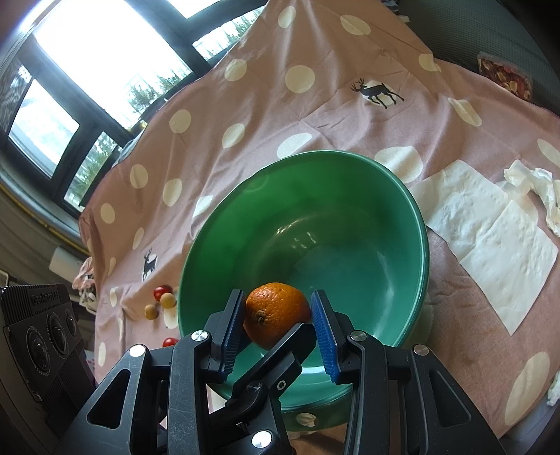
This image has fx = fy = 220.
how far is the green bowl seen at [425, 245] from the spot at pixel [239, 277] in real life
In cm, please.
19.0
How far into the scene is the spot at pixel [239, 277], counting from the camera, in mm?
236
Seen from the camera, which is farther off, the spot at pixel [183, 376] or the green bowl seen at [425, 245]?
green bowl seen at [425, 245]
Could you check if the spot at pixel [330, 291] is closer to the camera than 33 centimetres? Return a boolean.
True
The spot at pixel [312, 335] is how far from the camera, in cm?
10.2
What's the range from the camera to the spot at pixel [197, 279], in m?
0.198
